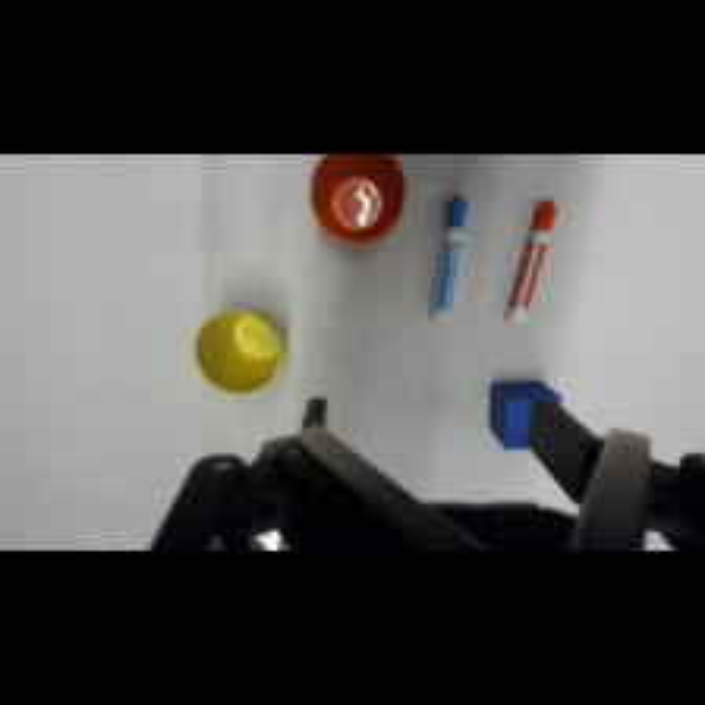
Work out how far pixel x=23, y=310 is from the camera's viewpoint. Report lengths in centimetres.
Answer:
41.7
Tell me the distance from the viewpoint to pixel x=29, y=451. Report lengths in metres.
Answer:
0.459
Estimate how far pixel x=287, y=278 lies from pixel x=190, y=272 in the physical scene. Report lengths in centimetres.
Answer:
10.4
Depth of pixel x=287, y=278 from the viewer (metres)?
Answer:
0.405
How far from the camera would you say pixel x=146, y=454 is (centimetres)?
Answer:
45.9
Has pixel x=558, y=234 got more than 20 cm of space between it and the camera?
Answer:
yes
